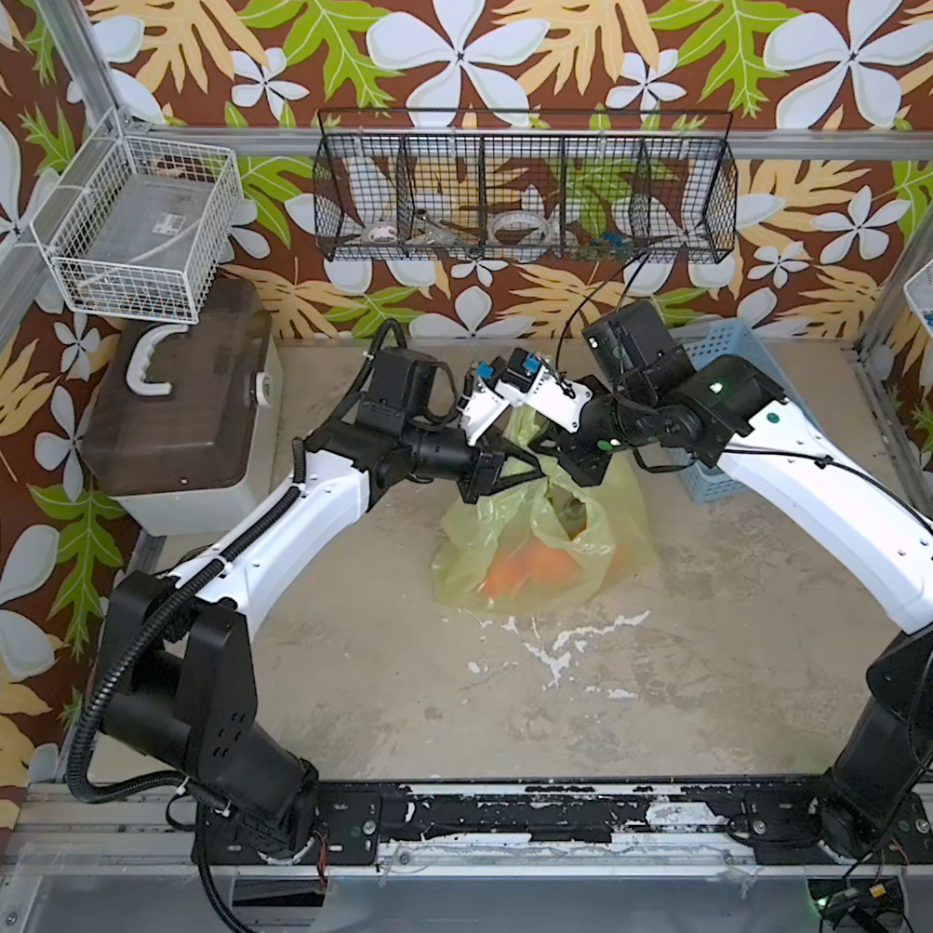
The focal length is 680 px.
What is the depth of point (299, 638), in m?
0.895
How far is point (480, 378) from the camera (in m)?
0.713
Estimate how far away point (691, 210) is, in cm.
101.5
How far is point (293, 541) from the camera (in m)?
0.518
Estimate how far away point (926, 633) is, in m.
0.447
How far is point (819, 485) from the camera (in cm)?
49.6
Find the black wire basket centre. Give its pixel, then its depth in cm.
(486, 187), 98.8 cm
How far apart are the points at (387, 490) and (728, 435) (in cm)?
31.6
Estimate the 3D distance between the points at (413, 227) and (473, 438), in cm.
43.0
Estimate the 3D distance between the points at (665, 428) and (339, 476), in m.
0.276
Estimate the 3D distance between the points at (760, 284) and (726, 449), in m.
0.730
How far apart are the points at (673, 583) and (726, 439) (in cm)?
47.7
